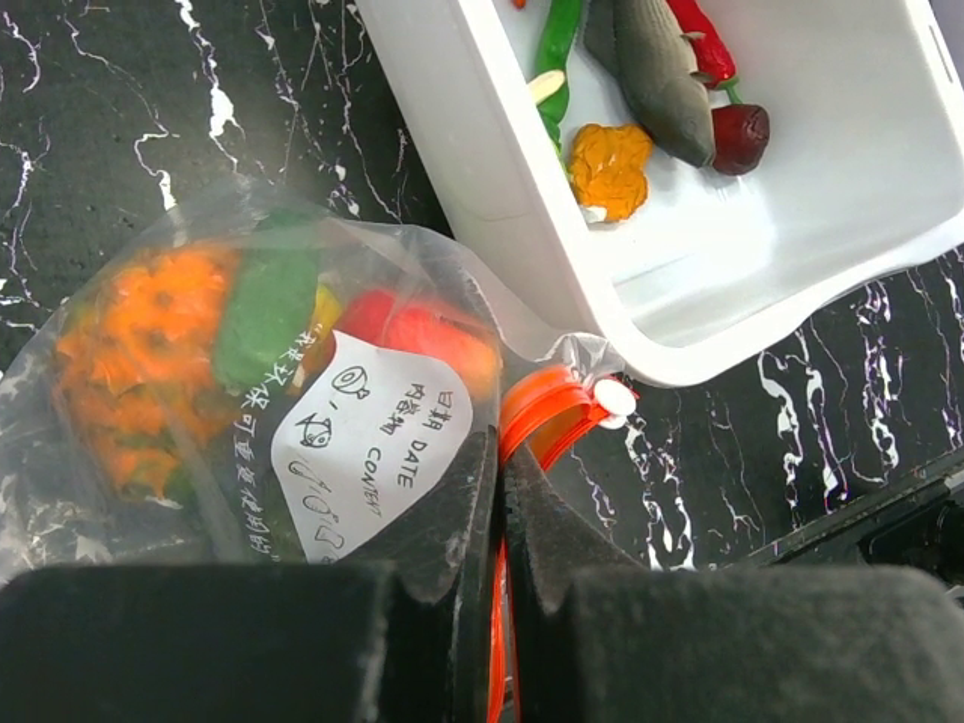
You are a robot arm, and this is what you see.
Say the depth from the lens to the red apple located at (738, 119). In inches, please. The depth is 17.9 in.
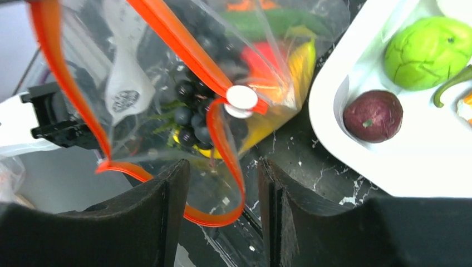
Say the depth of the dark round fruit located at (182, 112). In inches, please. The depth is 7.5 in.
